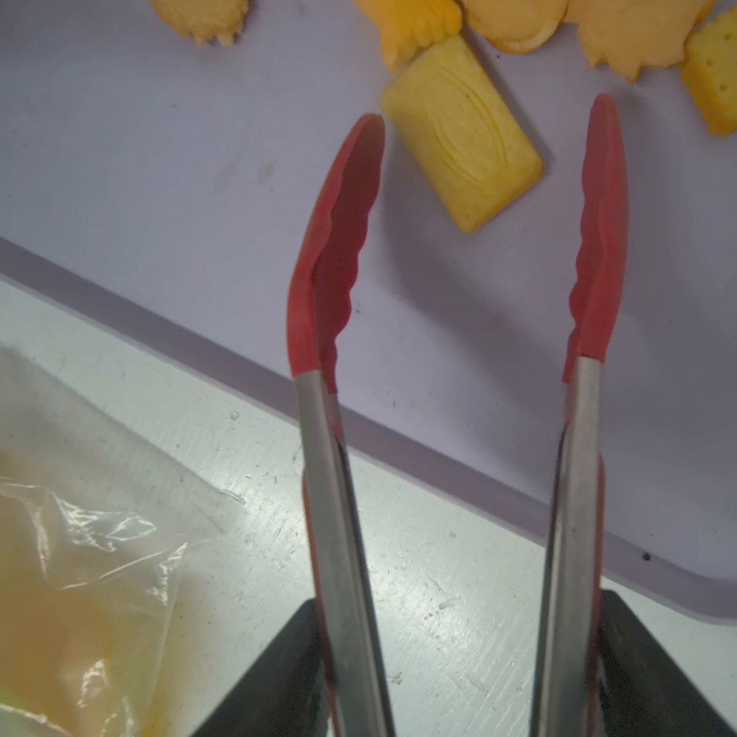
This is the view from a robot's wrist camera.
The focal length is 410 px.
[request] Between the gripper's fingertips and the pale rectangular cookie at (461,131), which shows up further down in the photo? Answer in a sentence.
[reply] In the photo, the gripper's fingertips appear further down.
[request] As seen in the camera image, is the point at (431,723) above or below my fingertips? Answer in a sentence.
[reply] In the camera image, the point at (431,723) is below the fingertips.
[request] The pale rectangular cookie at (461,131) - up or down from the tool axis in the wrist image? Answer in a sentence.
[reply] In the gripper's camera frame, the direction toward the pale rectangular cookie at (461,131) is up.
